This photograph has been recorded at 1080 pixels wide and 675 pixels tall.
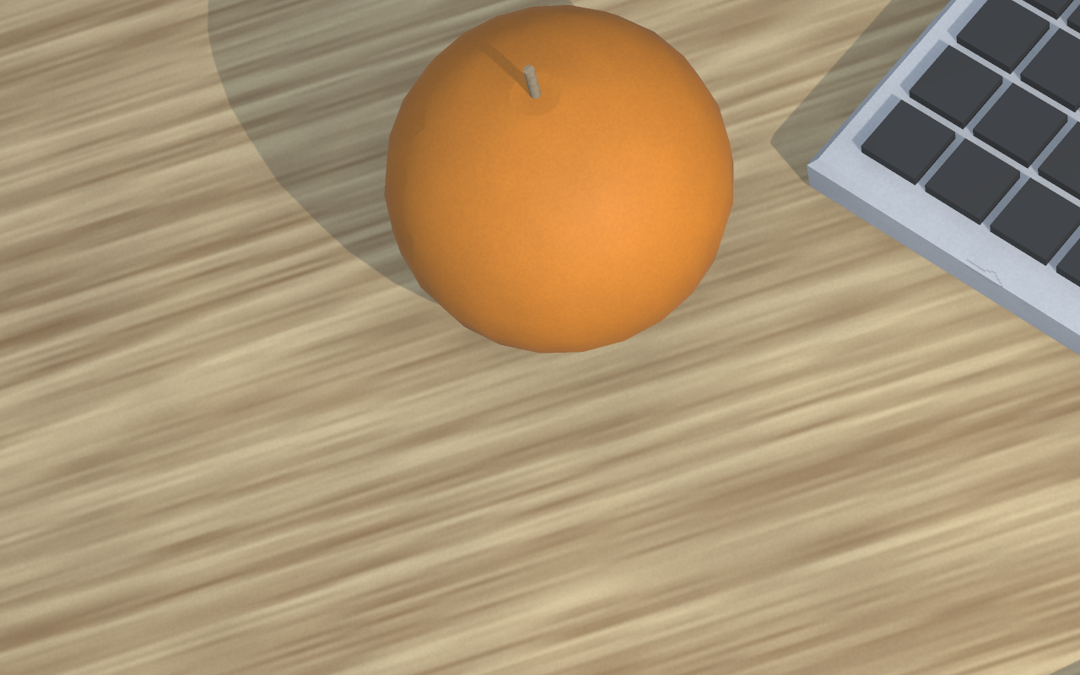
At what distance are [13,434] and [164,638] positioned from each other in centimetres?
7.0

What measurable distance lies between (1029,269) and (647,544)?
4.33 inches

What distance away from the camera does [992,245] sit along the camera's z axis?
2.530 feet

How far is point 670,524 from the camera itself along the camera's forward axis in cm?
76.5

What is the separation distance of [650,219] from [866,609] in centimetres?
10.2

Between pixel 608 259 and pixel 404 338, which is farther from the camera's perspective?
pixel 404 338

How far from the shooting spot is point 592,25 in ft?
2.463

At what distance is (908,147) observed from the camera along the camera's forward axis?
2.571 ft

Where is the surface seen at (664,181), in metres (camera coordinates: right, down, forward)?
(0.028, -0.035, 0.736)

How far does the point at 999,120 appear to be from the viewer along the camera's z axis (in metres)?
0.784

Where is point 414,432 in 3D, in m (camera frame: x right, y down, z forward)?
(-0.030, 0.023, 0.786)

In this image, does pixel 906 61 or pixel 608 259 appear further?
pixel 906 61

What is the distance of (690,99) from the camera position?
0.748 metres

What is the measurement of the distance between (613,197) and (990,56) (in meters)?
0.117

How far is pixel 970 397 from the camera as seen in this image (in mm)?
769

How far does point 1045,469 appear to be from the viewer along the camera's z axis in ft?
2.485

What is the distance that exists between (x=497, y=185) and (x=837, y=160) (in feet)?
0.324

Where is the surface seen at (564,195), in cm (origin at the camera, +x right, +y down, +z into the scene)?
(0.5, -3.2, 73.0)

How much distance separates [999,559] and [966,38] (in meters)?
0.132

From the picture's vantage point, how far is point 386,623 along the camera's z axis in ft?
2.506

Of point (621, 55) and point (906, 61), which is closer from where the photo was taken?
point (621, 55)
